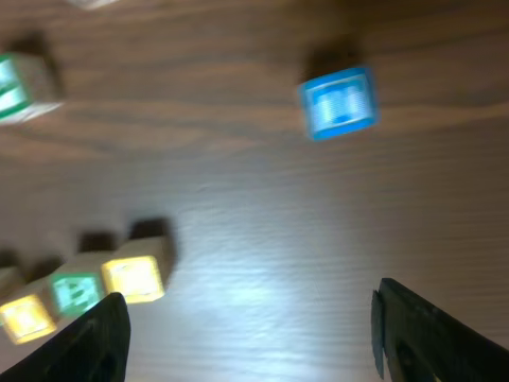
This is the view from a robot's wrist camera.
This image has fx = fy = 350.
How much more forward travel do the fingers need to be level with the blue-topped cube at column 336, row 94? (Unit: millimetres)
approximately 104 millimetres

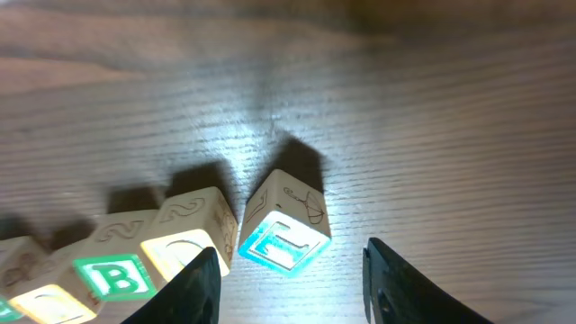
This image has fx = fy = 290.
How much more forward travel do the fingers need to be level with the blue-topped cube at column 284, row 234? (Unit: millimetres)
approximately 25 millimetres

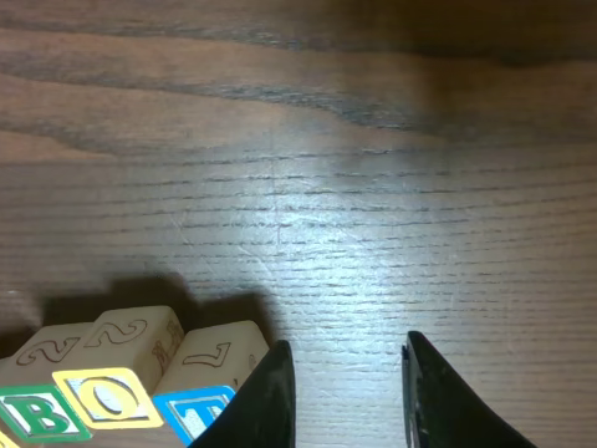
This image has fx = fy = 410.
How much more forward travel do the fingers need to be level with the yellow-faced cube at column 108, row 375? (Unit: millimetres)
approximately 25 millimetres

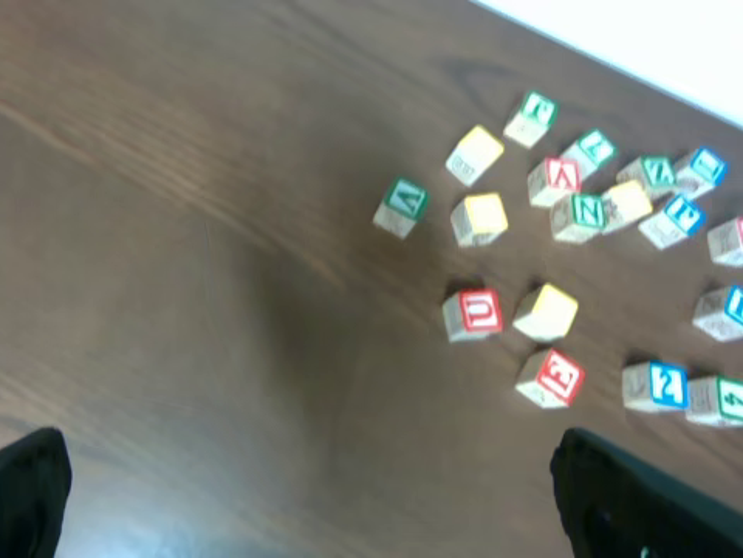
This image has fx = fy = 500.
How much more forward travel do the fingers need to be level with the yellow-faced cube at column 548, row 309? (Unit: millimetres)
approximately 257 millimetres

